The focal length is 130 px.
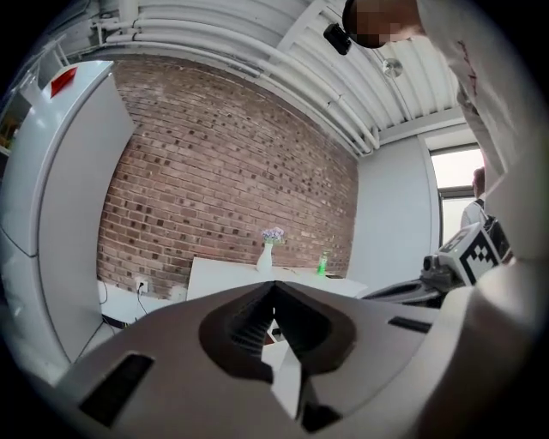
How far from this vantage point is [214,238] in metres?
0.882

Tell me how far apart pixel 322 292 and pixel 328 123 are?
76.42 inches

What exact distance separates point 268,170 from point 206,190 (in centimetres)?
55.2

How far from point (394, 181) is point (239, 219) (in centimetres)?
206.1

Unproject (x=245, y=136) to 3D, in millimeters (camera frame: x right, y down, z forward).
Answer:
(-252, -692, 1006)

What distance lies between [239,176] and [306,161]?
0.768 m

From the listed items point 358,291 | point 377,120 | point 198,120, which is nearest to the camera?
point 358,291

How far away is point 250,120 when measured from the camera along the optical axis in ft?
3.373

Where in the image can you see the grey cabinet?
(77,213)

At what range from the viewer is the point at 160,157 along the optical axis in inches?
27.35

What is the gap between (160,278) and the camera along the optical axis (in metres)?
0.677

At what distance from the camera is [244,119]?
3.282 feet

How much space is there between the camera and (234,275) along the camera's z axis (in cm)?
67.2

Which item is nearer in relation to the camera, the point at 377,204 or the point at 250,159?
the point at 250,159

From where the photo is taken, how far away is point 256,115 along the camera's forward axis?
3.470 feet

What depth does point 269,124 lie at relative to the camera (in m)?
1.123

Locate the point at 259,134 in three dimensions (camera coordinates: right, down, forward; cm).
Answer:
(-14.2, -75.6, 106.7)

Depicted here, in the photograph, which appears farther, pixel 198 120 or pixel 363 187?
pixel 363 187
